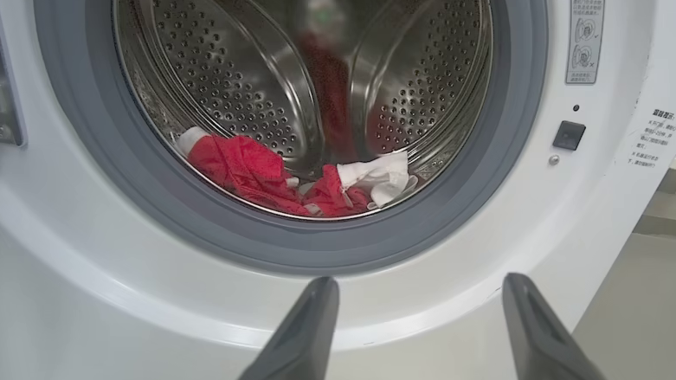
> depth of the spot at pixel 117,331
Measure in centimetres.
38.1 cm
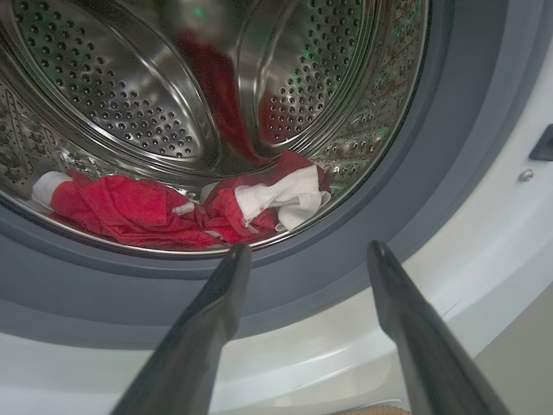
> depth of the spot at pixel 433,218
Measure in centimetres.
15.4 cm
